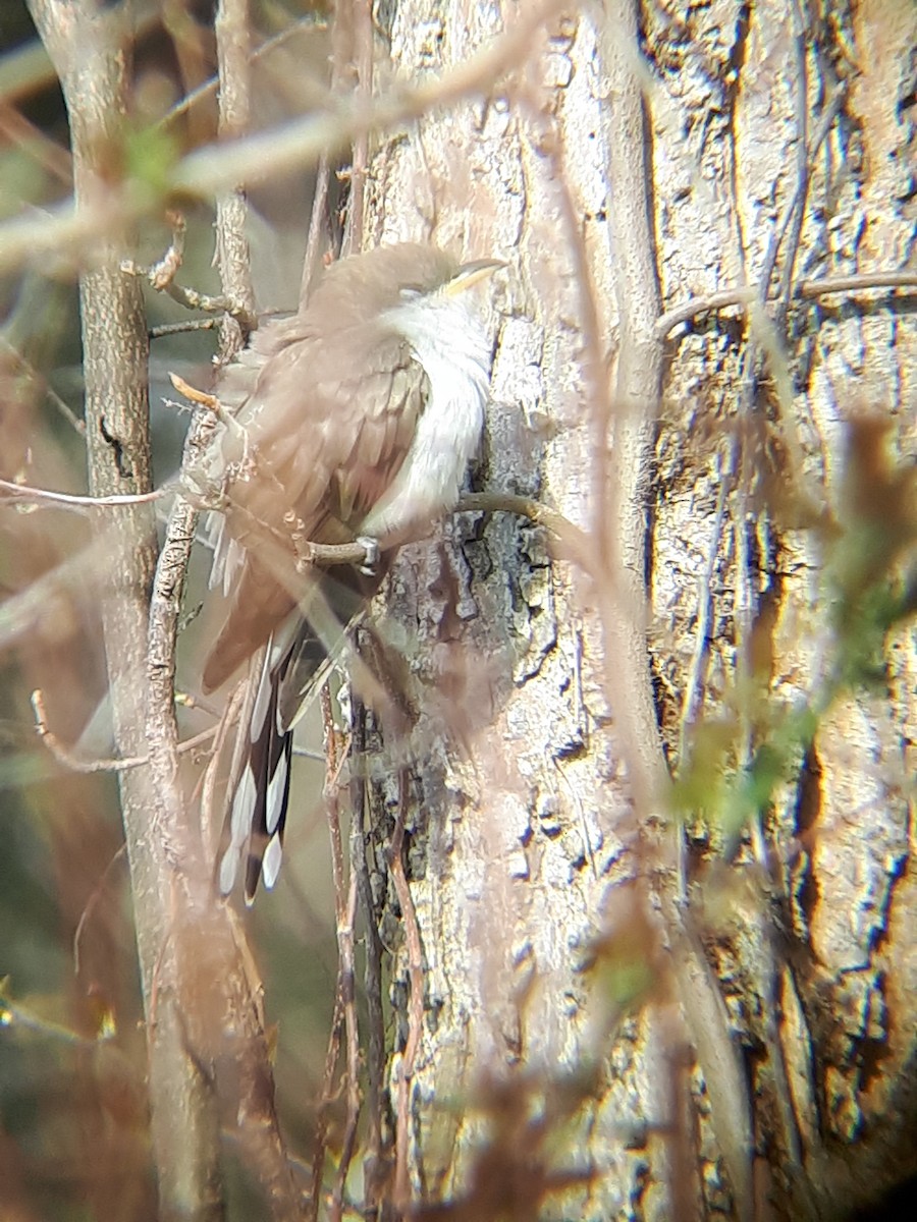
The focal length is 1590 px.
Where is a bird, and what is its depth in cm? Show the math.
Pixel: (332, 482)
Opposite edges: (220, 887), (411, 242)
Span in pixels = √((411 − 220)² + (887 − 242)²) = 673 px
True span ≈ 24.0 cm
Depth = focal length × true span / span in pixels = 1590 × 24.0 / 673 = 56.7 cm
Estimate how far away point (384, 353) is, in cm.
57.4
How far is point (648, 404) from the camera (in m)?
0.518
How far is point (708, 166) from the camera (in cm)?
52.2
